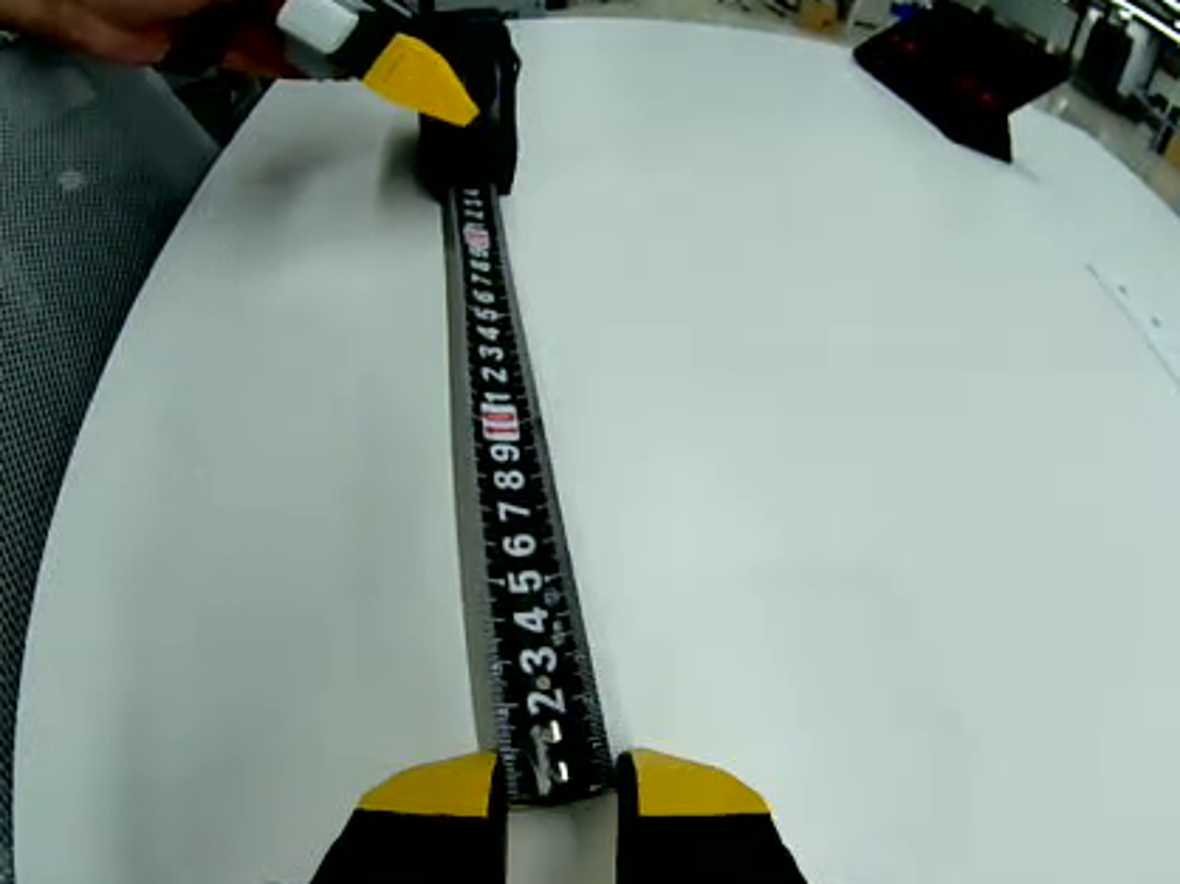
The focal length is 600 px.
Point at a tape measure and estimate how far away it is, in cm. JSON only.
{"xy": [529, 634], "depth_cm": 13.1}
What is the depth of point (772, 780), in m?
0.123
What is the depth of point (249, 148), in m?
0.303
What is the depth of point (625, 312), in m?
0.212
